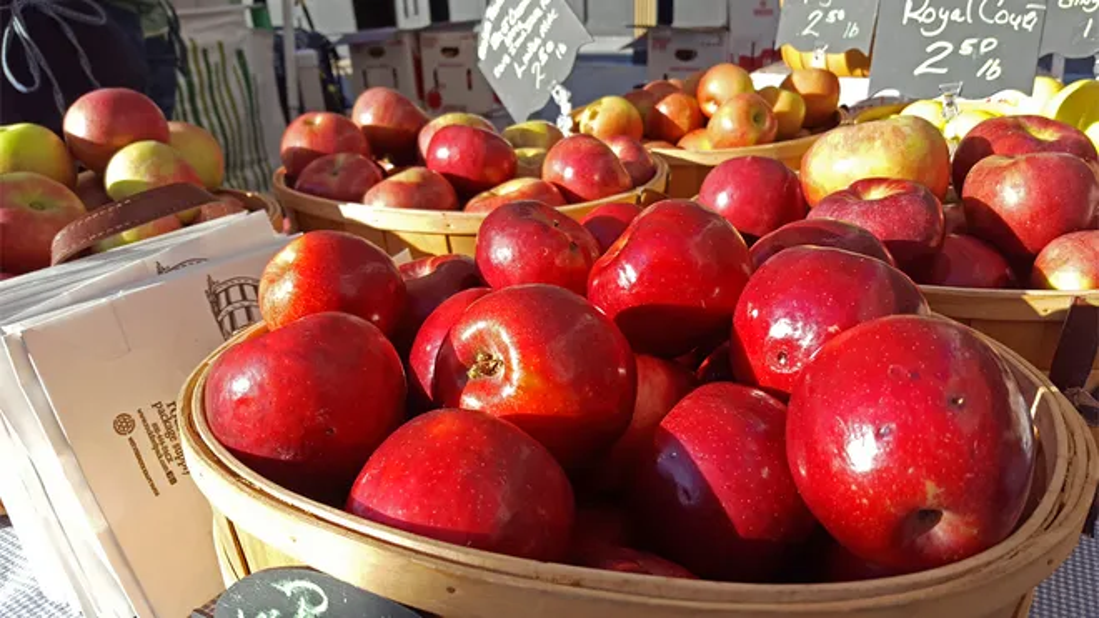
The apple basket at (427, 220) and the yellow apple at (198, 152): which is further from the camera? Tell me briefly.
Farther: the yellow apple
